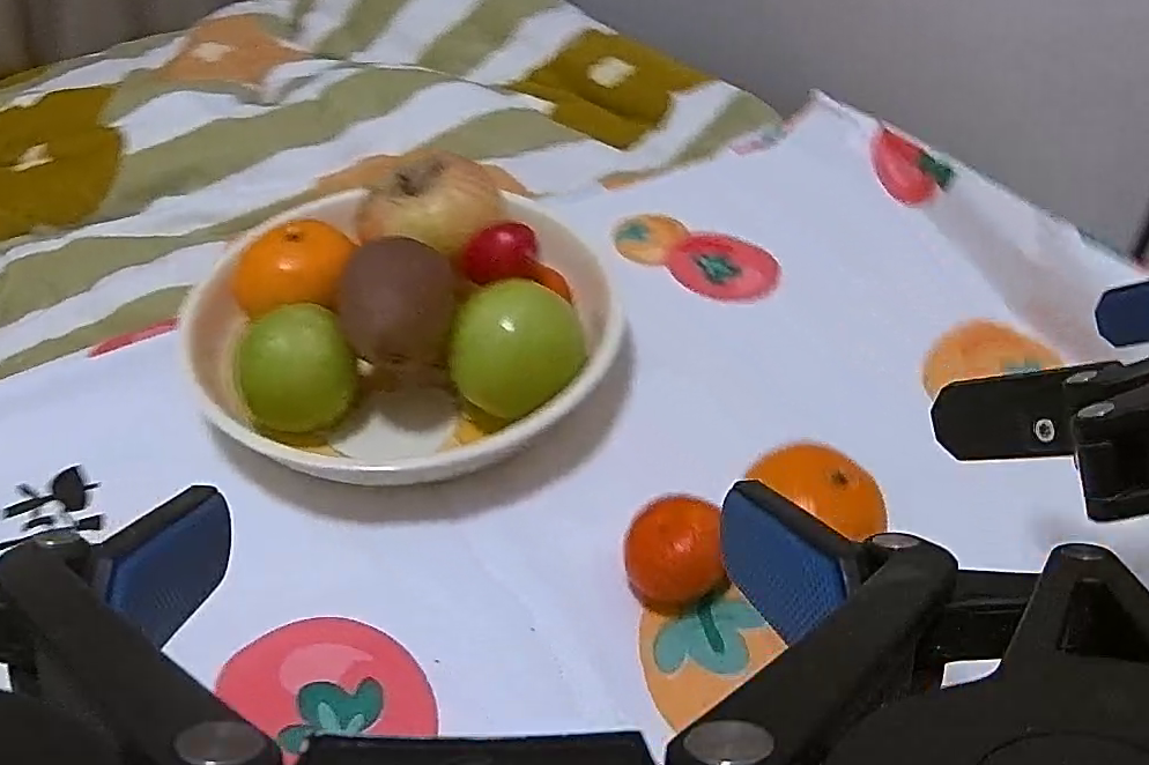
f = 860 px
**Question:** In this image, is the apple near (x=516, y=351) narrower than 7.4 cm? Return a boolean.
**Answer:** true

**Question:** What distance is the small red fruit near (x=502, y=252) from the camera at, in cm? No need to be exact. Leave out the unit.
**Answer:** 36

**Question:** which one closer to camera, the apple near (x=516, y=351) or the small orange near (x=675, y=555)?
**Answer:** small orange

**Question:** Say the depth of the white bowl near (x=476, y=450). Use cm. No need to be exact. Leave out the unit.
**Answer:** 31

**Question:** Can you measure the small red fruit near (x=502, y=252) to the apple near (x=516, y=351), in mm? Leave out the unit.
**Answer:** 48

